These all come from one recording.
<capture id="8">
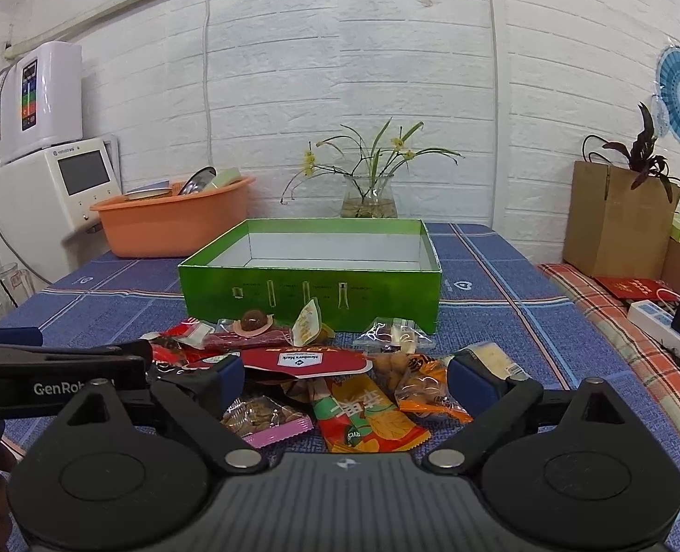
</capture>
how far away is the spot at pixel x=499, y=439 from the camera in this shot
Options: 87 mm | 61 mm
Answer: 61 mm
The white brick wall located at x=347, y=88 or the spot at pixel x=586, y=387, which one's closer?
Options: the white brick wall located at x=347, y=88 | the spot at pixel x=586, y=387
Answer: the spot at pixel x=586, y=387
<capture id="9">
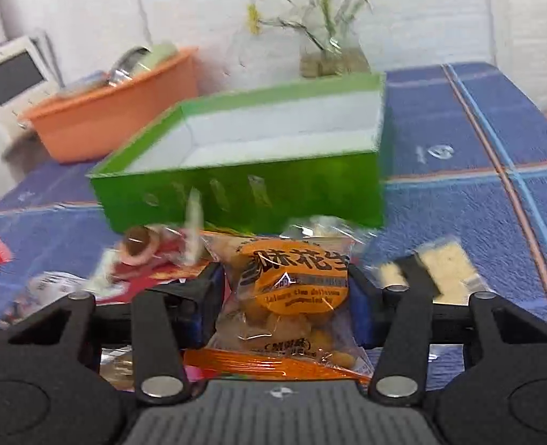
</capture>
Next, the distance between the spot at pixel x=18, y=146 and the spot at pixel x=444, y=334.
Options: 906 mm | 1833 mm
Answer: 906 mm
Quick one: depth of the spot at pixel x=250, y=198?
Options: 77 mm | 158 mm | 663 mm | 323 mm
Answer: 323 mm
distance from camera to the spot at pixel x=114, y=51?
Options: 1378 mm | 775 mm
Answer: 775 mm
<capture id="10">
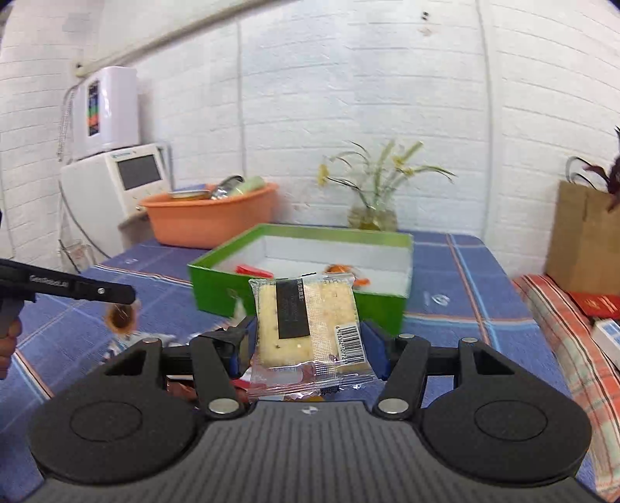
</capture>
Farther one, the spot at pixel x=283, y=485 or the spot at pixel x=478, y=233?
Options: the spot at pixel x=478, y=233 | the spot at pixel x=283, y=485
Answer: the spot at pixel x=478, y=233
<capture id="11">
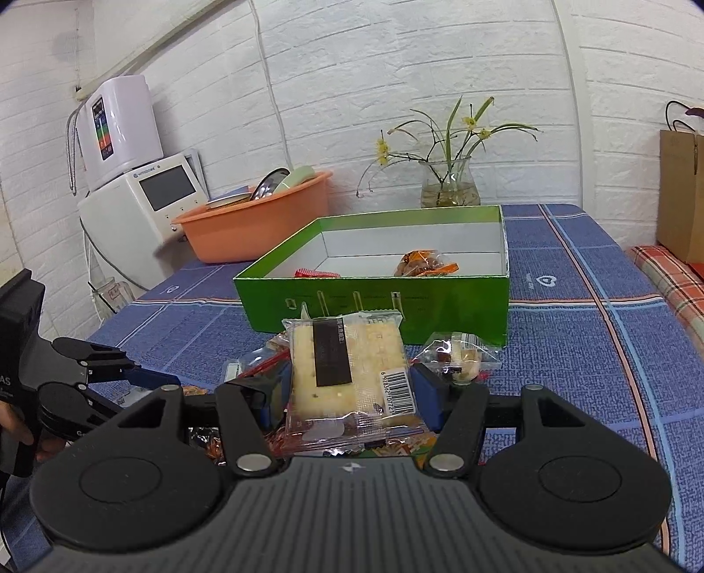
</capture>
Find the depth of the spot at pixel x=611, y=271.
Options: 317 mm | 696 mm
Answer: 317 mm
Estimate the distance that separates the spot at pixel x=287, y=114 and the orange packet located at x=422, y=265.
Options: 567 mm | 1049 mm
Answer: 567 mm
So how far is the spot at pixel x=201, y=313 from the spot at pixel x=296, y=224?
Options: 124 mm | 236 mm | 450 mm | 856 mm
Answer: 236 mm
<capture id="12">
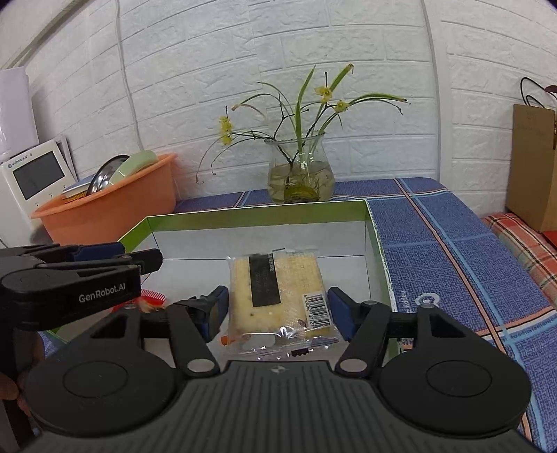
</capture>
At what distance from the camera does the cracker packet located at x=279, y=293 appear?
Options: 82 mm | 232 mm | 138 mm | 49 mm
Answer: 138 mm
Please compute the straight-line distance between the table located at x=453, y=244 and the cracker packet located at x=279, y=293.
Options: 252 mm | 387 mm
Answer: 252 mm
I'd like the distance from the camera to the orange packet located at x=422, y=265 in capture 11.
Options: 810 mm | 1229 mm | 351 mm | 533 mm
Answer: 351 mm
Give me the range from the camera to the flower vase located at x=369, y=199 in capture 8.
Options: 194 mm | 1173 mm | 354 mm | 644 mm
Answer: 644 mm
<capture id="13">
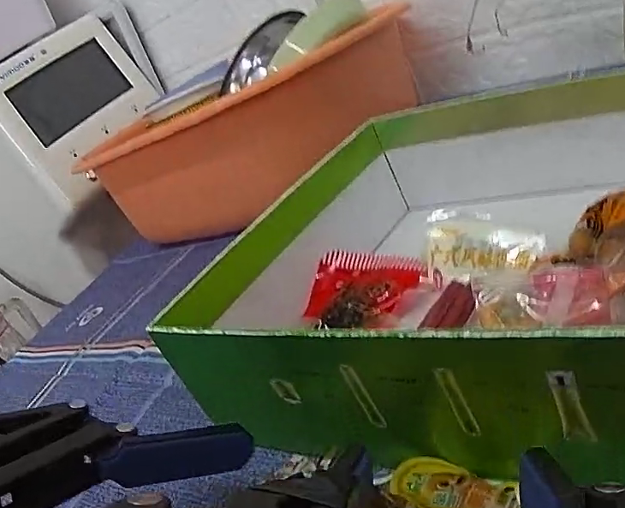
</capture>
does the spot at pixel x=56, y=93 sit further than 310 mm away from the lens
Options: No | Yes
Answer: Yes
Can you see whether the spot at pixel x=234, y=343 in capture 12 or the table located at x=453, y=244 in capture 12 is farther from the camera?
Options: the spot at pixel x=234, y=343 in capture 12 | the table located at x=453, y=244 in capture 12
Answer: the table located at x=453, y=244 in capture 12
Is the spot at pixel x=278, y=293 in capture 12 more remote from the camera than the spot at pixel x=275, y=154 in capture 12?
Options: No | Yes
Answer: No
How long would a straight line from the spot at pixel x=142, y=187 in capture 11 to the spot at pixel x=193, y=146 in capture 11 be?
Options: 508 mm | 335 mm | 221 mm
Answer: 221 mm
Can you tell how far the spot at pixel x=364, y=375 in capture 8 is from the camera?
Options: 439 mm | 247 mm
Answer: 247 mm
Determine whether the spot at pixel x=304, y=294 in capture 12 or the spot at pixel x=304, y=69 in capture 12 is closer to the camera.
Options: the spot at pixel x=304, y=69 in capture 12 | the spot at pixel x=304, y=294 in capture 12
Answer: the spot at pixel x=304, y=294 in capture 12
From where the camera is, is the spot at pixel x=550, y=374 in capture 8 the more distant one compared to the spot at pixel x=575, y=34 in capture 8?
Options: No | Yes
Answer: No
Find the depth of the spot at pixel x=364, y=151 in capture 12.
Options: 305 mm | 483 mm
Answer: 483 mm
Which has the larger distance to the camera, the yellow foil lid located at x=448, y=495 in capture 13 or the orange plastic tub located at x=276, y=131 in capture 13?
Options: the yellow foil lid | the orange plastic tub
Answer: the orange plastic tub
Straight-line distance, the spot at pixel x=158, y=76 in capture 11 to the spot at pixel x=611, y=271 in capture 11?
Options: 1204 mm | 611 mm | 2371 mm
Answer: 1204 mm
